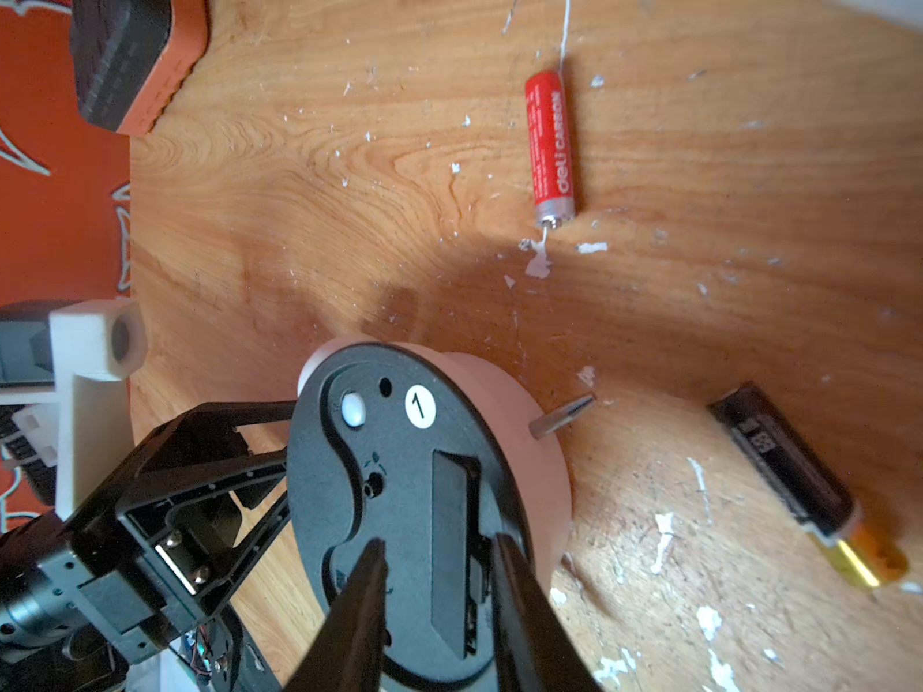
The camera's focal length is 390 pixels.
Q1. Robot, is the red battery seen at (547,109) under 320 millimetres from your finger tips?
A1. yes

Q2. Could you tell me the side and height adjustment to line the gripper up with the black-and-yellow battery seen at (816,496)? No need to be exact.
A2. right 92 millimetres, up 12 millimetres

